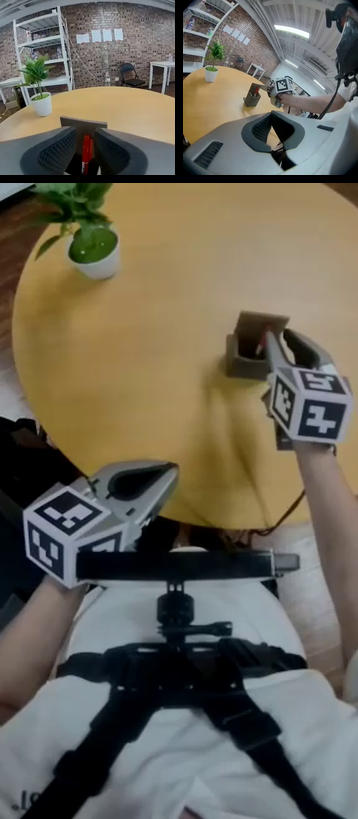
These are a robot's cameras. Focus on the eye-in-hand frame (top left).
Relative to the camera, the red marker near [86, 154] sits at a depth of 0.13 metres.
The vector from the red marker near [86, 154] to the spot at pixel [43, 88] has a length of 2.47 metres.
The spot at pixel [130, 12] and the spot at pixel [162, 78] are 2.08 metres apart.
